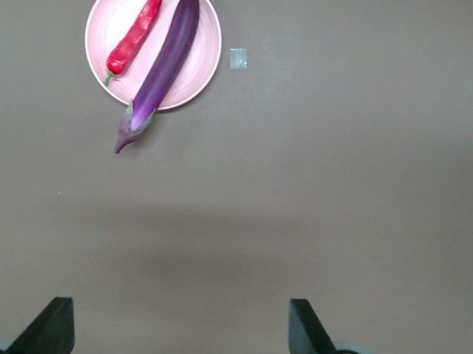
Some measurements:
The purple eggplant, left or right of the fingertips, and how much? Tell me briefly.
4.6 centimeters to the left.
Determine the vertical component, in the gripper camera image, of the purple eggplant's offset from the gripper's pointing line. Tell me briefly.
18.0 centimeters up in the tool frame.
How far is it, along the gripper's heading, from the fingertips to the purple eggplant? Tell me briefly.
Approx. 36.6 centimeters.
